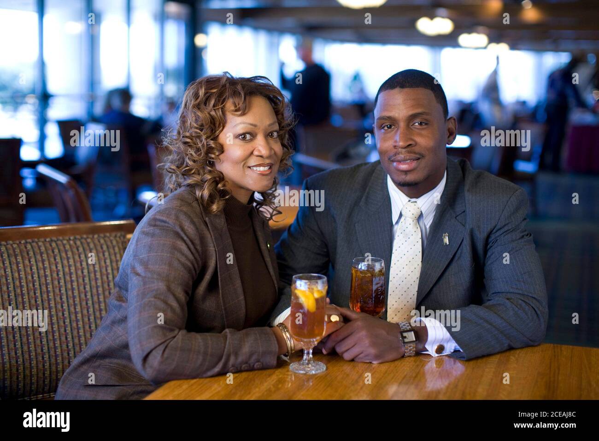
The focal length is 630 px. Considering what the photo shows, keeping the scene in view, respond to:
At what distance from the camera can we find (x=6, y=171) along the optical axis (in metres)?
4.24

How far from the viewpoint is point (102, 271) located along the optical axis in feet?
5.90

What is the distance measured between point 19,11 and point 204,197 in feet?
23.0

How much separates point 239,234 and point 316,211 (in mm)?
377

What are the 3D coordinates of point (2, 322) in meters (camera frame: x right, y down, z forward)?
(-0.76, 0.26, 1.62)

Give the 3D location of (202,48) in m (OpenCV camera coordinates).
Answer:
(-1.66, -2.95, 10.85)

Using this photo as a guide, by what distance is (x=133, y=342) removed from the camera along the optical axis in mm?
1282

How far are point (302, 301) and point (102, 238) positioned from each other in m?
0.79

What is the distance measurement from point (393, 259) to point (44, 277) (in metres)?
0.97

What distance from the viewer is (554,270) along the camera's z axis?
16.5 feet

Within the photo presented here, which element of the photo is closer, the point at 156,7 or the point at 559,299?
the point at 559,299

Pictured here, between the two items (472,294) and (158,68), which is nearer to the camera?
(472,294)

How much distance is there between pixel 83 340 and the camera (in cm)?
175

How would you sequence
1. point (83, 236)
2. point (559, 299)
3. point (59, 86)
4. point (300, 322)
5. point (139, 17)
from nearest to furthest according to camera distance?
point (300, 322)
point (83, 236)
point (559, 299)
point (59, 86)
point (139, 17)

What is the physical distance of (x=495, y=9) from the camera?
1159 centimetres

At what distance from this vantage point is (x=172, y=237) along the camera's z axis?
1.43m

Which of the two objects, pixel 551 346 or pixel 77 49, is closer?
pixel 551 346

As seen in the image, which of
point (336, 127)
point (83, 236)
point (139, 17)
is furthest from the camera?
point (139, 17)

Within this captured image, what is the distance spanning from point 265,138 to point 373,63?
20.2 m

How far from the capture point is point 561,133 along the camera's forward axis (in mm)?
10734

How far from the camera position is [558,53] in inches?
921

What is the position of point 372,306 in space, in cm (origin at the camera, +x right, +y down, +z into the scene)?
(18, 21, 155)

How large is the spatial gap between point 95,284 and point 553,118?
10292 millimetres
